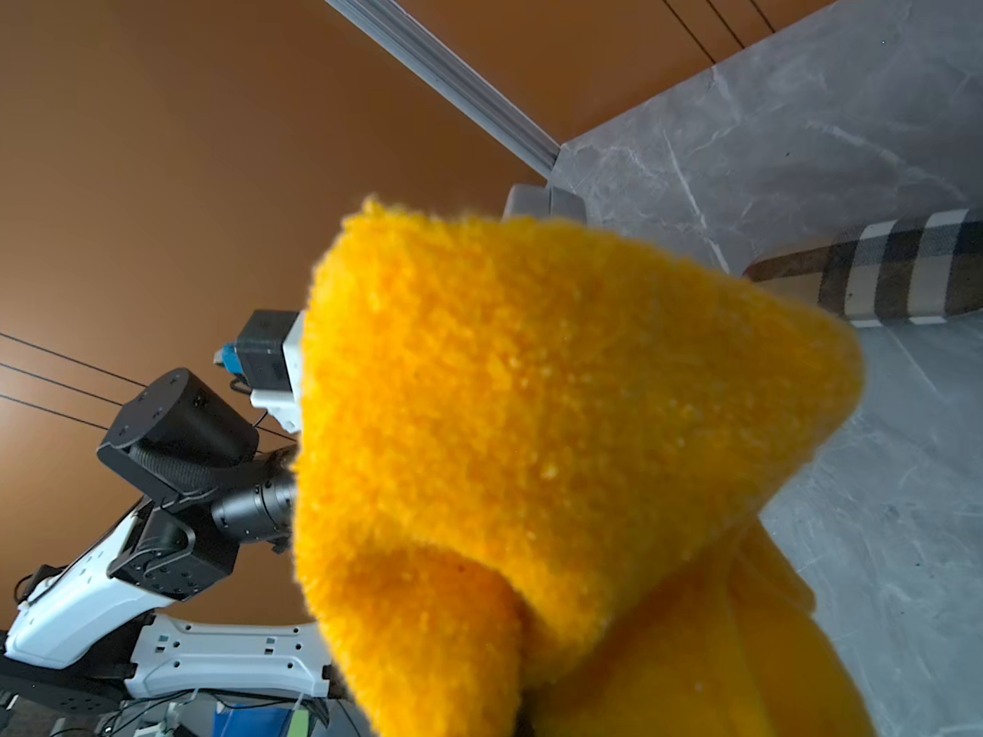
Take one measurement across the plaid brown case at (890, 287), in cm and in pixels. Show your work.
True size ≈ 6.3 cm
Opposite edges: (879, 222), (896, 323)
Size in the image = sqrt((896 - 879)^2 + (323 - 222)^2) = 102 px
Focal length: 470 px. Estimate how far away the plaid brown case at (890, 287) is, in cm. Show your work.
Distance = focal length * true size / size in the image = 470 * 6.3 / 102 = 29.0 cm
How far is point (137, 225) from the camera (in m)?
0.659
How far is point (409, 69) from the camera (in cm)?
77.4
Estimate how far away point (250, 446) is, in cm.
32.2
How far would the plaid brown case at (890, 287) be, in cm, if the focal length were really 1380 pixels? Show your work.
Distance = focal length * true size / size in the image = 1380 * 6.3 / 102 = 85.2 cm
